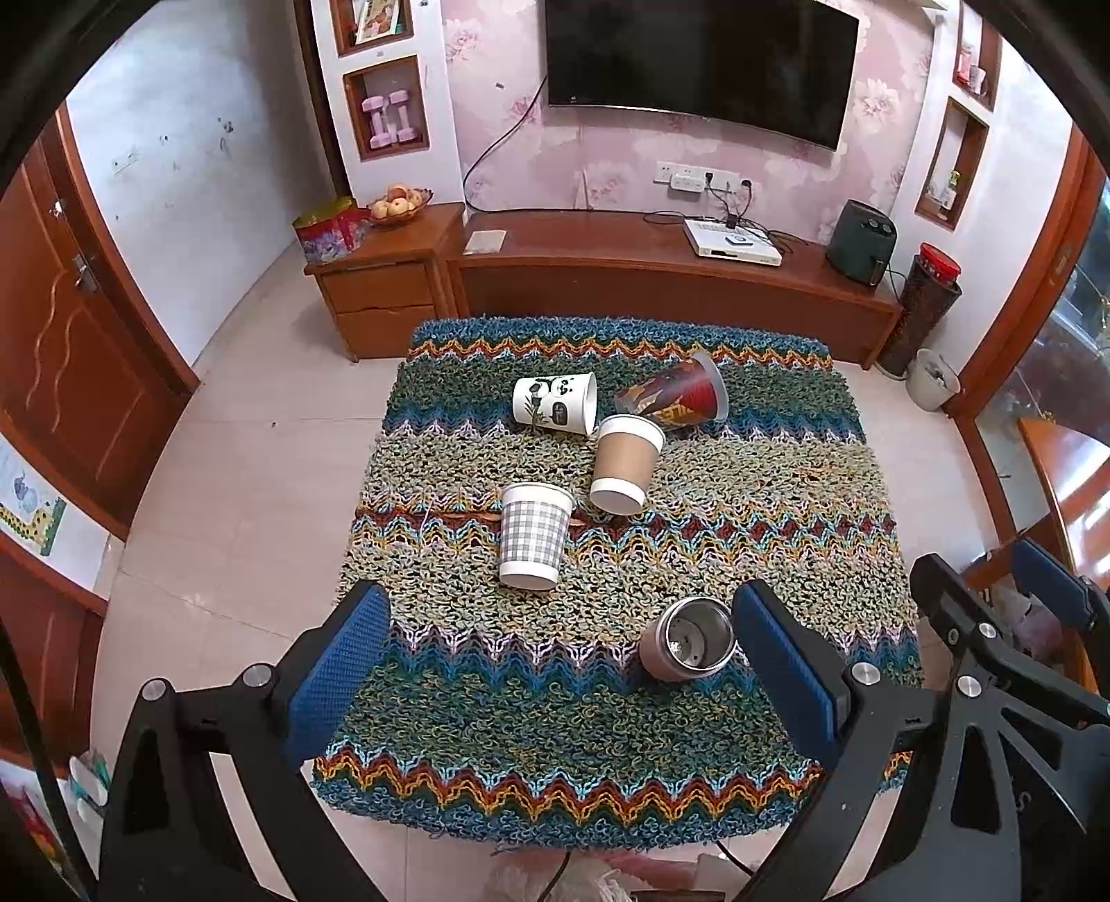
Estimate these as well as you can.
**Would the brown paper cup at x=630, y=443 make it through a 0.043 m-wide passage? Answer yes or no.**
no

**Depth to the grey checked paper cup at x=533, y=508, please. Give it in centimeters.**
37.8

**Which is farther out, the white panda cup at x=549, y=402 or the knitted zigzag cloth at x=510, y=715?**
white panda cup

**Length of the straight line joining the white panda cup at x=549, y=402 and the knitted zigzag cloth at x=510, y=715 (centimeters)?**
31.8

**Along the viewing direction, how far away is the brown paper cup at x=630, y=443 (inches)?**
16.1

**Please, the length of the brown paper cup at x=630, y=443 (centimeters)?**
9.9

